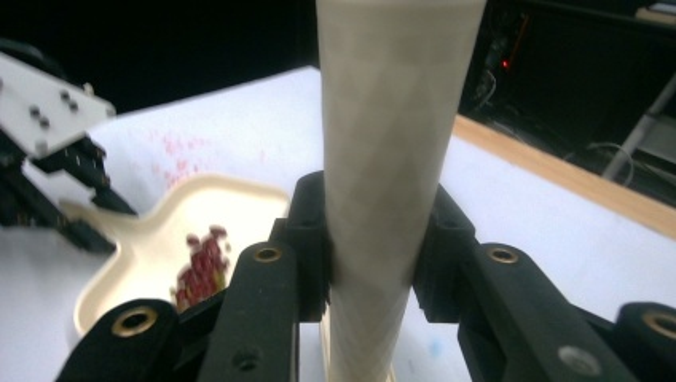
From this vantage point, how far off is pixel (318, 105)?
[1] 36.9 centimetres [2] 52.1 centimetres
[2]

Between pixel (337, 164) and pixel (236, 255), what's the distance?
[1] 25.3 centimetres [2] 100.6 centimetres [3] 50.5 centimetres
[1]

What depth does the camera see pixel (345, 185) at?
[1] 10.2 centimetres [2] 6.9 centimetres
[2]

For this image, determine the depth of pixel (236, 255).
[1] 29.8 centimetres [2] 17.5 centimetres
[1]

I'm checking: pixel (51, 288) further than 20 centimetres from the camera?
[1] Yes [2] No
[1]

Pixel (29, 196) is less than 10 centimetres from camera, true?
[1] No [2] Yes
[1]

